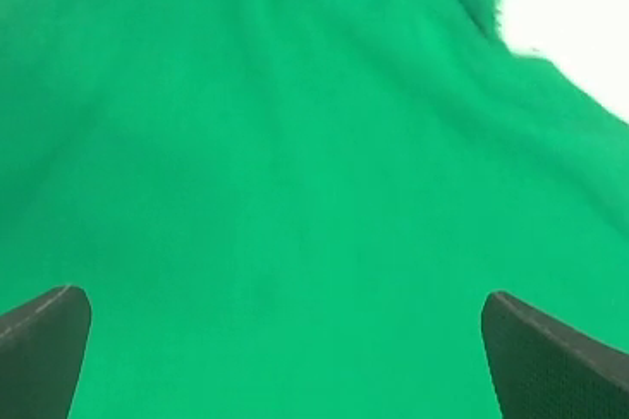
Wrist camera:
### By how much should the gripper move forward to bring its tips level with the green cloth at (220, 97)?
16.0 centimetres

### aim check on the green cloth, tolerance 4.2 centimetres
no

